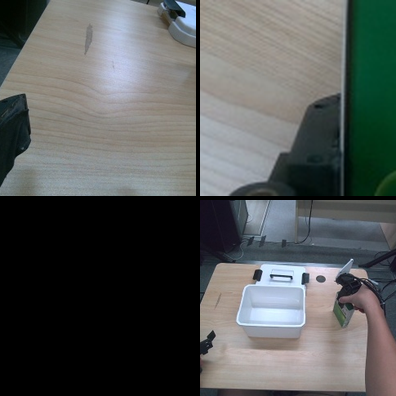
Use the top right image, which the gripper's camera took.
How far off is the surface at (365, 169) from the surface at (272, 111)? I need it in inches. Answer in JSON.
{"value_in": 5.6}
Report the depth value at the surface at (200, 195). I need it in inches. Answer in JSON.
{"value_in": 9.2}
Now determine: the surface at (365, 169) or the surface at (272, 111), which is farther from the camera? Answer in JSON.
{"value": "surface at (272, 111)"}
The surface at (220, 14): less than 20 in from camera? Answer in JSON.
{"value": true}
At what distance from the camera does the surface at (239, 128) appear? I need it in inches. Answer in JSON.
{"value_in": 8.8}
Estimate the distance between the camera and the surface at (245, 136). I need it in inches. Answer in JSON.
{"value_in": 8.8}
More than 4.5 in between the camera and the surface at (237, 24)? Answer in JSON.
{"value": true}
